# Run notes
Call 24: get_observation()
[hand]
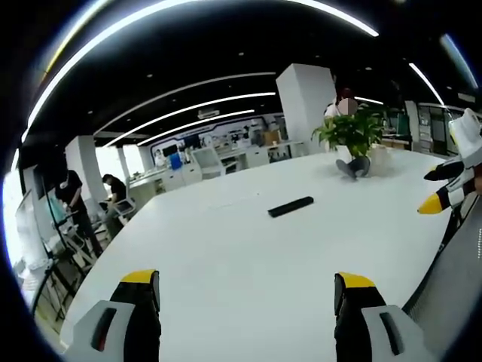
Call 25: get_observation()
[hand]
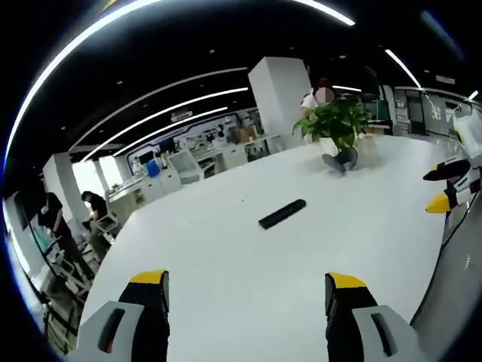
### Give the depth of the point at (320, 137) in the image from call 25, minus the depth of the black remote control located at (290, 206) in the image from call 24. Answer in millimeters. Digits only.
211

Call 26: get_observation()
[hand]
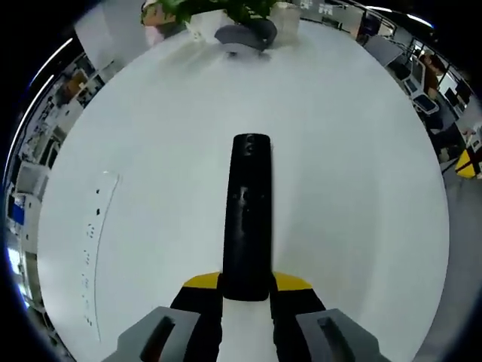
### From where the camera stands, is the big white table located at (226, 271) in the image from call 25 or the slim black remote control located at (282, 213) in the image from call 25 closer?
big white table

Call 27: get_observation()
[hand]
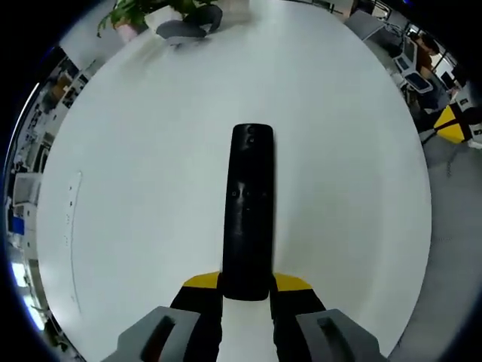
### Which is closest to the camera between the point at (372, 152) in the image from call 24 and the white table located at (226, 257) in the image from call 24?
white table located at (226, 257) in the image from call 24

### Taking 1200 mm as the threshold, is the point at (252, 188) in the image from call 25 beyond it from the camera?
no

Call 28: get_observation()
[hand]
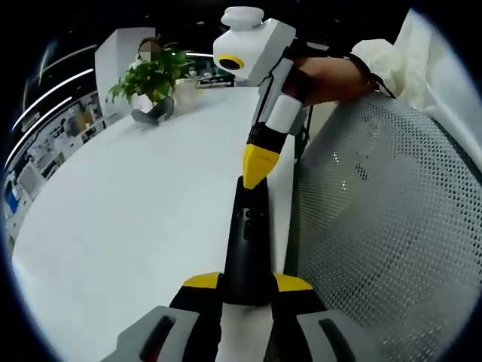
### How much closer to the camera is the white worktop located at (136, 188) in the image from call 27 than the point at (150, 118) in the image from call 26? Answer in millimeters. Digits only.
56

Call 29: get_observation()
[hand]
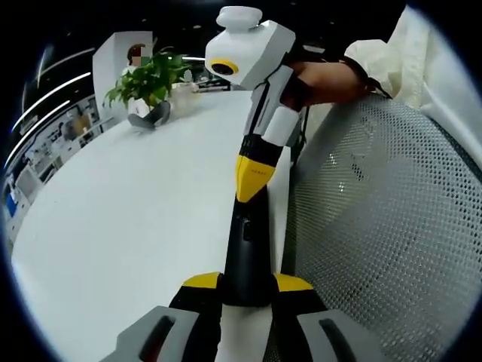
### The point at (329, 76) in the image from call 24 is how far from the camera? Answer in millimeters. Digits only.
2364

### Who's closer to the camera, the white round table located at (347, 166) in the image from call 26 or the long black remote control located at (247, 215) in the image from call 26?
long black remote control

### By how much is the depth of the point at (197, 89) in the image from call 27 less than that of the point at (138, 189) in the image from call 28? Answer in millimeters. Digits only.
38

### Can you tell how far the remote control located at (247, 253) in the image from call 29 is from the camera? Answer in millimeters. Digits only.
118

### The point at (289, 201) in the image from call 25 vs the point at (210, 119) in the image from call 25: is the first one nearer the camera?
yes

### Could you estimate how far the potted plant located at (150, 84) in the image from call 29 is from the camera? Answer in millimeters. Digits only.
407

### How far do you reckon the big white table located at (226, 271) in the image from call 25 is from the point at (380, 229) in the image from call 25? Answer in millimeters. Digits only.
357

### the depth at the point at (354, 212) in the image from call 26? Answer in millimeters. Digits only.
144

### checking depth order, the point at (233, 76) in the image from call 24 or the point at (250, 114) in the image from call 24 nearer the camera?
point at (233, 76) in the image from call 24

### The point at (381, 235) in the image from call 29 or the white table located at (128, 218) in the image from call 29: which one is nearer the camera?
point at (381, 235) in the image from call 29

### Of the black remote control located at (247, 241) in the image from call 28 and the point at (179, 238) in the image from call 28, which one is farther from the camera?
point at (179, 238) in the image from call 28

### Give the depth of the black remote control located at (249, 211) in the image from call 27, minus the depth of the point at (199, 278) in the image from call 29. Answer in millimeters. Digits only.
30

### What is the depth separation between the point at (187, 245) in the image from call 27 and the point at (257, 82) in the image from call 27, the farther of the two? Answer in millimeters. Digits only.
37

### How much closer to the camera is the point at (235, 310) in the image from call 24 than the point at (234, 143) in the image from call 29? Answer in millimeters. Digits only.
122

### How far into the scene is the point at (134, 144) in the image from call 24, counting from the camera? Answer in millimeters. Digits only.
4568

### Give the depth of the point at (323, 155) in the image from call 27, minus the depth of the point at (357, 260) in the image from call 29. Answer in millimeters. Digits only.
54

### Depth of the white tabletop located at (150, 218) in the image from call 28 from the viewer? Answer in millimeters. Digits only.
172

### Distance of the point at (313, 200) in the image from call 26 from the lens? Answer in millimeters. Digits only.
151

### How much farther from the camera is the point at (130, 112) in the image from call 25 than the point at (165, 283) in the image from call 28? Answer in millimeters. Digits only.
2733

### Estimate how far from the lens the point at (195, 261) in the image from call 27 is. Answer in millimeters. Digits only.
132

